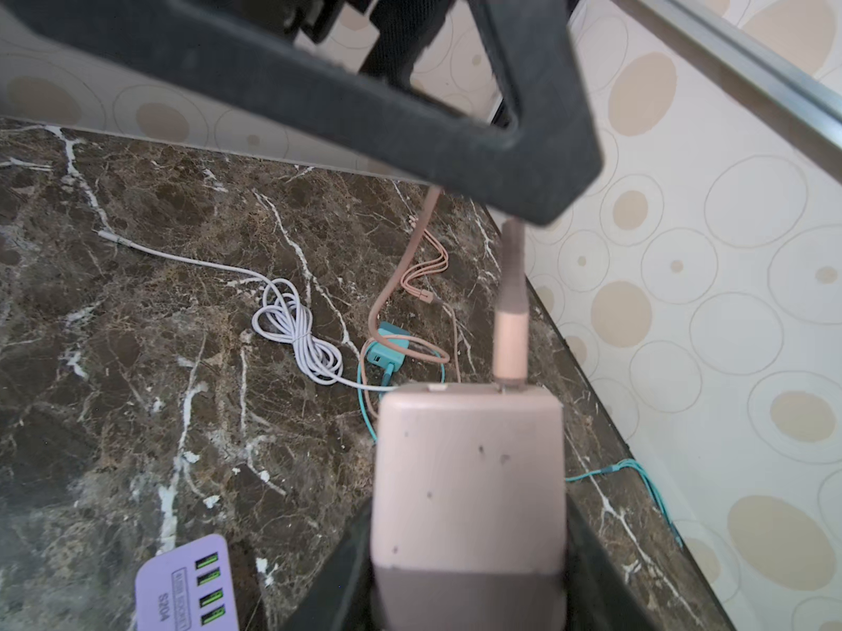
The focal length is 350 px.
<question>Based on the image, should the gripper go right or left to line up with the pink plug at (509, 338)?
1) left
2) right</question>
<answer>2)</answer>
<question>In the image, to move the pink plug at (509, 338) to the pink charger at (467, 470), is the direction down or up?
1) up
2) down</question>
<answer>2)</answer>
